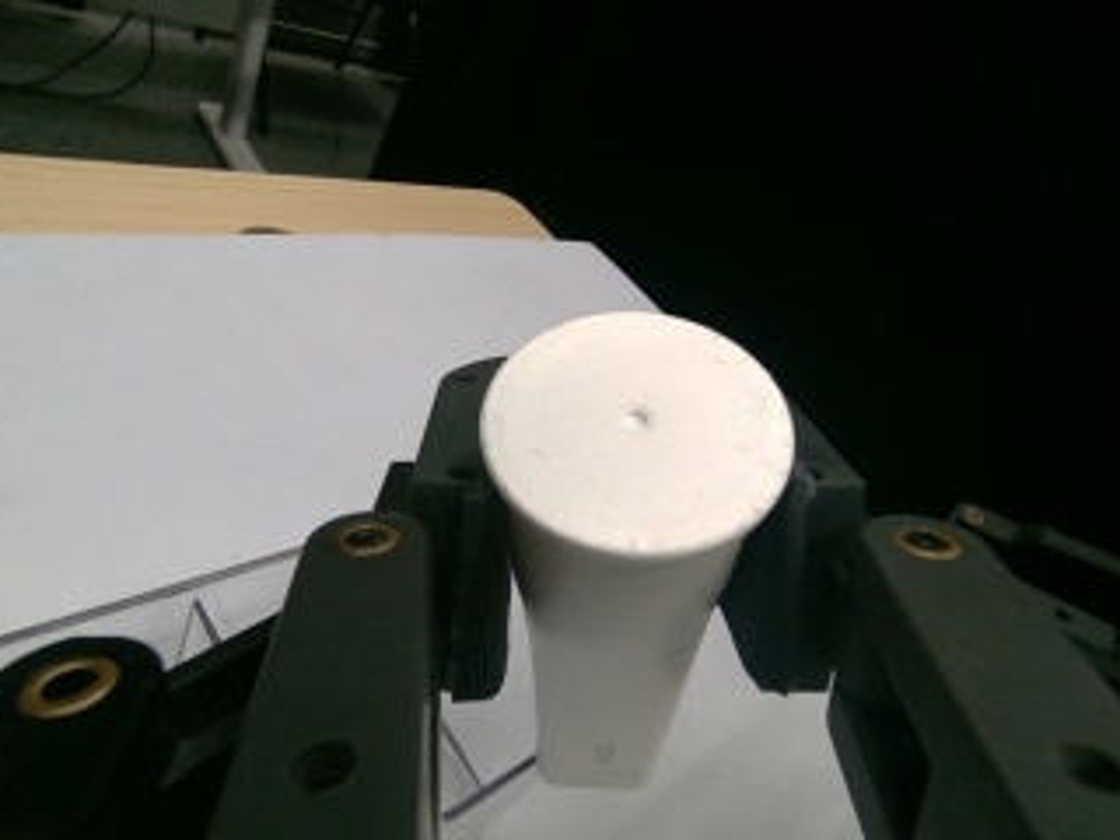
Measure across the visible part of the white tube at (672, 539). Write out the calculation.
Actual size: about 2.8 cm
Opposite edges: (514, 569), (759, 523)
Size in the image = sqrt((759 - 514)^2 + (569 - 523)^2) = 249 px
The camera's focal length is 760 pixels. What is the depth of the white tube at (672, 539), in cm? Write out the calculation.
Distance from the camera = focal length * actual size / size in the image = 760 * 2.8 / 249 = 8.5 cm
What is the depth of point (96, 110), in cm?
150.6
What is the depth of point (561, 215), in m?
1.173
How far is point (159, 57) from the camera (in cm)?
176.0
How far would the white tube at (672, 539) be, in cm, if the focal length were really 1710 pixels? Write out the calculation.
Distance from the camera = focal length * actual size / size in the image = 1710 * 2.8 / 249 = 19.2 cm
